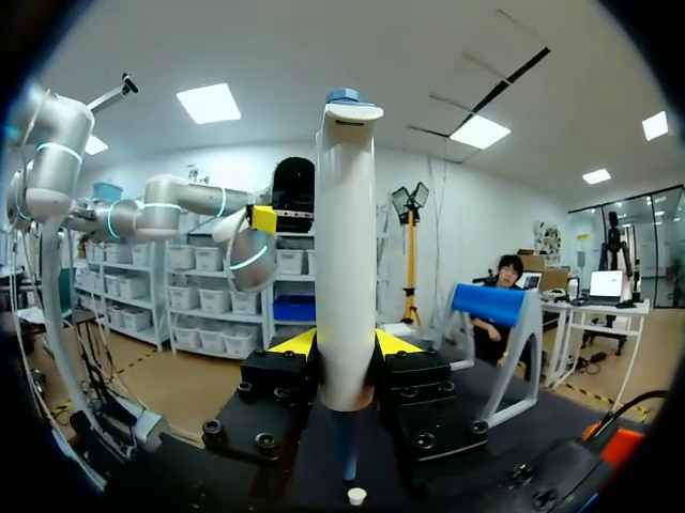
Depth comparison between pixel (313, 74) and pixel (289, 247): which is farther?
Pixel (289, 247) lies farther out.

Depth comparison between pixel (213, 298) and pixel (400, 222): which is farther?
Pixel (400, 222) lies farther out.

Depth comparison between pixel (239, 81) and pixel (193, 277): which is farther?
Pixel (193, 277) lies farther out.

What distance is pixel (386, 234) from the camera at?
The camera is 2.22 m from pixel (386, 234).

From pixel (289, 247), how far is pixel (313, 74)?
~1.79 m

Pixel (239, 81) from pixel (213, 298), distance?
I'd say 2.08 m.

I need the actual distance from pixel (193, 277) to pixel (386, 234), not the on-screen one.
Looks like 2.32 m.

